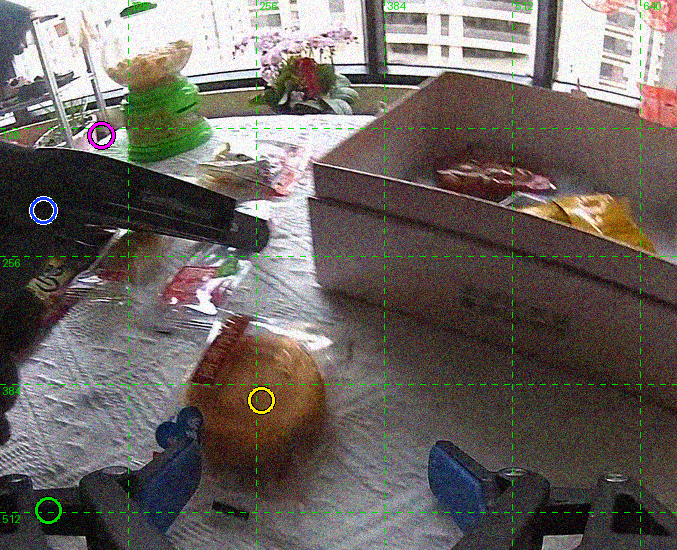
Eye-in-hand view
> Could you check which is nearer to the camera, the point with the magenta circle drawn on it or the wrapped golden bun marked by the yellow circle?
The wrapped golden bun marked by the yellow circle.
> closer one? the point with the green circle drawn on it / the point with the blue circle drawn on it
The point with the green circle drawn on it.
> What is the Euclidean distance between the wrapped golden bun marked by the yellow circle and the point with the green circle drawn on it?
77mm.
